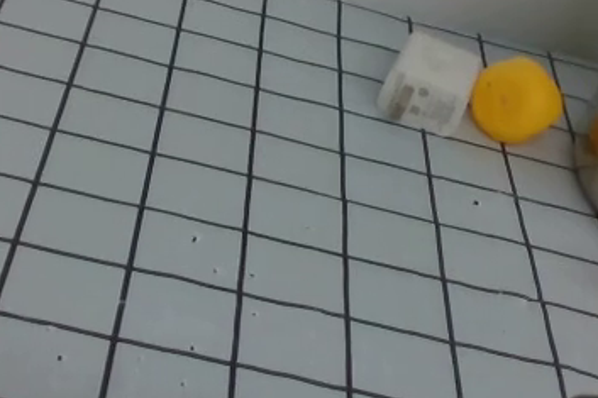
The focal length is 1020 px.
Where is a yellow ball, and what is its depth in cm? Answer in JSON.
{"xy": [514, 95], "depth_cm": 60.7}
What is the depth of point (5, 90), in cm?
53.8
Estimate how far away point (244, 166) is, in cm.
54.1
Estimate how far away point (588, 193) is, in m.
0.596
